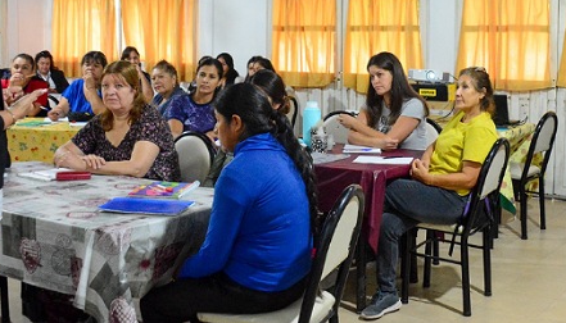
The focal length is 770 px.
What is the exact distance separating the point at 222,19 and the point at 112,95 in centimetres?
523

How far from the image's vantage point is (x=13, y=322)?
3.36 m

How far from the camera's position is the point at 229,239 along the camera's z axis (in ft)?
7.05

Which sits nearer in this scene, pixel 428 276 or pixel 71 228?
pixel 71 228

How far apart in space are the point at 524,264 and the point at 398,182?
4.20 ft

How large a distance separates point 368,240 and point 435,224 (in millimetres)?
349

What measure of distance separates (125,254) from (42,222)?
31 centimetres

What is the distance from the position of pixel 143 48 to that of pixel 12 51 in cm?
191

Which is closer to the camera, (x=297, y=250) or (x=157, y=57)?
(x=297, y=250)

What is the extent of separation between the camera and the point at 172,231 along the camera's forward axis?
92.1 inches

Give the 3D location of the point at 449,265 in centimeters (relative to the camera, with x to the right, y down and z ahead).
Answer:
(93, 58, 428)

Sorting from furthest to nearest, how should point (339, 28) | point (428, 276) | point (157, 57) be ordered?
1. point (157, 57)
2. point (339, 28)
3. point (428, 276)

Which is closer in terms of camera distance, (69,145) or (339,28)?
(69,145)

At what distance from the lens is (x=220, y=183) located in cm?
215

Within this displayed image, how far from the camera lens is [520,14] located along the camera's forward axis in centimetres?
640

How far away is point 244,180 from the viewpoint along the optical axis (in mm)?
2124

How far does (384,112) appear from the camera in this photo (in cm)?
426

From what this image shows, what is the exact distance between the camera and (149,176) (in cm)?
319

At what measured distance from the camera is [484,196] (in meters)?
3.48

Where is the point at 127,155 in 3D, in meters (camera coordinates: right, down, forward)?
(-0.65, -0.02, 3.23)

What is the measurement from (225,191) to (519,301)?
2.10 meters

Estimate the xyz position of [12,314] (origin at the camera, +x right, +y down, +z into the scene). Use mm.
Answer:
(-1189, 673, 3443)

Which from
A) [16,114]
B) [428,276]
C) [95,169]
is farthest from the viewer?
[428,276]
